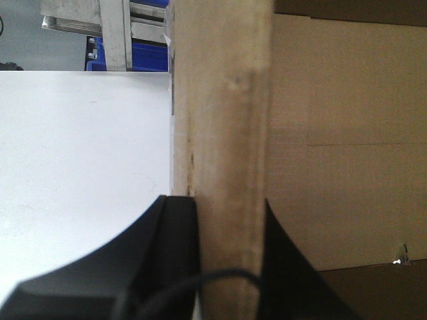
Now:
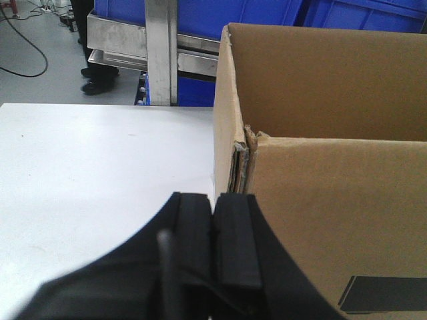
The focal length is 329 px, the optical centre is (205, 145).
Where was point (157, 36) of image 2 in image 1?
[110, 6]
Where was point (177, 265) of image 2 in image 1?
on the gripper
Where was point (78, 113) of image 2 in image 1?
[38, 80]
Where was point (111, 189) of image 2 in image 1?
[79, 154]
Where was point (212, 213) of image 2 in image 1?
on the gripper
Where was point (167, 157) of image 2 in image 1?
[127, 122]
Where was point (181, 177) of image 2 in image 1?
[140, 140]
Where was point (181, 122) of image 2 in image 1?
[138, 87]
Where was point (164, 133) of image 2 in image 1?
[122, 99]
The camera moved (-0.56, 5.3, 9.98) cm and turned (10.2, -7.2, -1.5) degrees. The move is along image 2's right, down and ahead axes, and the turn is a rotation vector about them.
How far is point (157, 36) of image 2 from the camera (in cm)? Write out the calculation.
Match in image 1: (110, 6)
Lens distortion: small
Corrected for the turn = (110, 6) rotated by (-10.2, 7.2, 1.5) degrees = (160, 72)
Parallax in y = 72 − 36 = 36 px
Pixels from centre = 72 − 145 = -73 px
Depth = (focal length × move down − pixels from centre × move ahead) ÷ parallax = (329 × 5.3 − (-73) × 9.98) ÷ 36 = (1743.7 − (-728.54)) ÷ 36 = 2472.24 ÷ 36 = 68.7 cm
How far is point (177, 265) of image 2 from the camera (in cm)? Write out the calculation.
Match in image 1: it moves with the camera, so can't triangulate
Depth ≈ 7.4 cm
